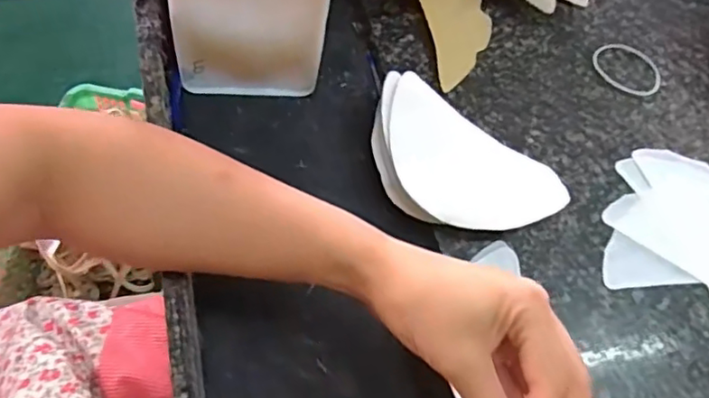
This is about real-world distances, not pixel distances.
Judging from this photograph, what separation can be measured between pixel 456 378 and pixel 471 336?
0.071 feet

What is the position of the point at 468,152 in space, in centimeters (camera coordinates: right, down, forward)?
(8.4, -3.5, 46.3)

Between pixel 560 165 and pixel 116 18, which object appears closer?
pixel 560 165

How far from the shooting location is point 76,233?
1.010 feet

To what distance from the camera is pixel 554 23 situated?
553mm

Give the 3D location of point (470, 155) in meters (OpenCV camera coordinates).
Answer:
(0.085, -0.033, 0.462)

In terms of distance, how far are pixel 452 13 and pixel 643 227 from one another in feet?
0.740

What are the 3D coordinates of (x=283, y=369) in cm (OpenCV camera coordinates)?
(-5.1, 12.0, 42.9)

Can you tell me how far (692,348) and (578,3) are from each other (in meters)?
0.297

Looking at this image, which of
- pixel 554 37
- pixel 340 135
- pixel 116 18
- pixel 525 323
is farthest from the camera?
pixel 116 18

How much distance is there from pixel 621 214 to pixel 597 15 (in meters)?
0.190

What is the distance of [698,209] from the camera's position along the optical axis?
0.497 m

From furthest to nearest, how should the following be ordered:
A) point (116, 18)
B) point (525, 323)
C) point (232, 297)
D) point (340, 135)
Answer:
point (116, 18)
point (340, 135)
point (232, 297)
point (525, 323)

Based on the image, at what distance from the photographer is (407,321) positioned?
303 mm

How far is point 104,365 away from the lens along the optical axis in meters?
0.441

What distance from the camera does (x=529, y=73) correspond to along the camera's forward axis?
0.530 metres

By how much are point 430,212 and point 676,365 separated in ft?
0.641

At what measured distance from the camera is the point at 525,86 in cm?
52.4

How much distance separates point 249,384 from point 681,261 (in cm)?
32.7

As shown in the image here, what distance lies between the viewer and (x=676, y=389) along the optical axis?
447mm

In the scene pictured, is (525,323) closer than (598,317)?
Yes

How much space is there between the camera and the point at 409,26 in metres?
0.528
